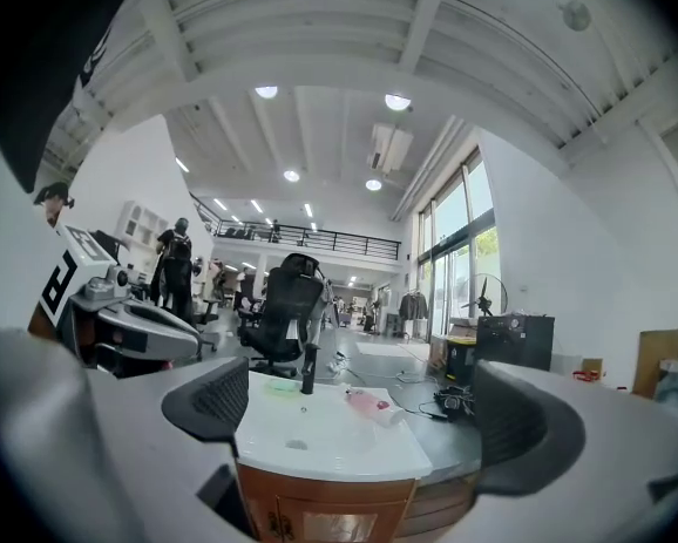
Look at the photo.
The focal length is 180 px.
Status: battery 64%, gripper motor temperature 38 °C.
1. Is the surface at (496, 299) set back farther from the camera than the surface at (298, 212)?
no
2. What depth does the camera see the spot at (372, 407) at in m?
0.45
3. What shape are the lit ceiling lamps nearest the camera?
They look round.
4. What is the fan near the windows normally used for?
It is normally used to move air around and keep people or a room cool.
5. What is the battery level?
The battery level is 64%.
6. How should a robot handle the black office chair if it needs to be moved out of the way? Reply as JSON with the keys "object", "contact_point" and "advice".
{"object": "black office chair", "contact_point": "backrest", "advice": "Push it slowly and steadily so it rolls without tipping, and keep it clear of the cables on the floor."}
